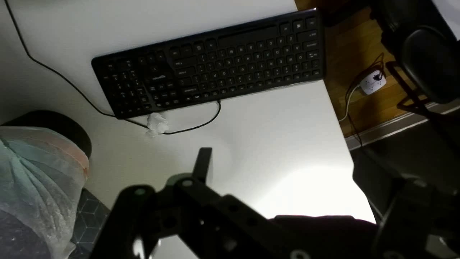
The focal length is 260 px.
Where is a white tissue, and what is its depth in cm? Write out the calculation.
Position in the image: (157, 122)
Endpoints: (151, 113), (159, 133)
Size in the image = √((159 − 151)² + (133 − 113)²) = 22 px
True size ≈ 4.6 cm
Distance from the camera = focal length × true size / size in the image = 260 × 4.6 / 22 = 54.4 cm
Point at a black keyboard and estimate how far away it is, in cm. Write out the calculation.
Position in the image: (253, 57)
Endpoints: (102, 87), (323, 42)
Size in the image = √((323 − 102)² + (87 − 42)²) = 226 px
True size ≈ 44.8 cm
Distance from the camera = focal length × true size / size in the image = 260 × 44.8 / 226 = 51.5 cm
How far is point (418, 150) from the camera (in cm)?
125.2
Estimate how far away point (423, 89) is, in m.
0.658
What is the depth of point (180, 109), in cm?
59.1
